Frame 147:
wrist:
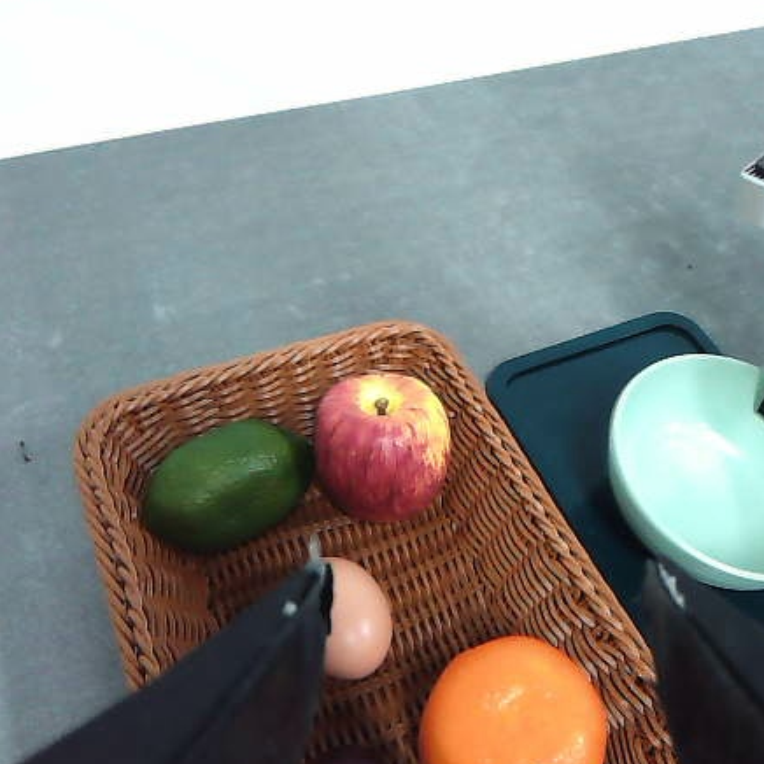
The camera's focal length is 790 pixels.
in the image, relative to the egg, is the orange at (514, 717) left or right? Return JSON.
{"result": "right"}
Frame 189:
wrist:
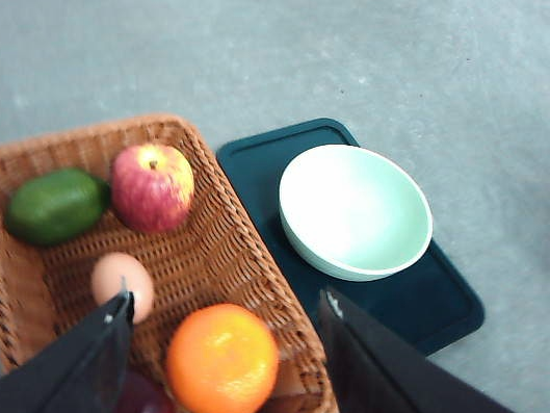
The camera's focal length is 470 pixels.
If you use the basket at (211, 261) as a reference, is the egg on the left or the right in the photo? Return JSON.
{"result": "left"}
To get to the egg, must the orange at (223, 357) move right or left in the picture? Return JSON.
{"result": "left"}
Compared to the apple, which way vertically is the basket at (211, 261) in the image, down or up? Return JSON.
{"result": "down"}
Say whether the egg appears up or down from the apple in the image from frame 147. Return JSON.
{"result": "down"}
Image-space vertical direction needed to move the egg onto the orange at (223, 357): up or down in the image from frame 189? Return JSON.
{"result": "down"}
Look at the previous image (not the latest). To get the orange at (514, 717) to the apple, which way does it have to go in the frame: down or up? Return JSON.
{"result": "up"}
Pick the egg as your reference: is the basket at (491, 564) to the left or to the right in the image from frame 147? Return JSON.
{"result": "right"}
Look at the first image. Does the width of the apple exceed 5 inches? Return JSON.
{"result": false}
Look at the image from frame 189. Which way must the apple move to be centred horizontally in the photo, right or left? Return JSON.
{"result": "right"}
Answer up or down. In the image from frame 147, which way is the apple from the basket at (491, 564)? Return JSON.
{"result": "up"}
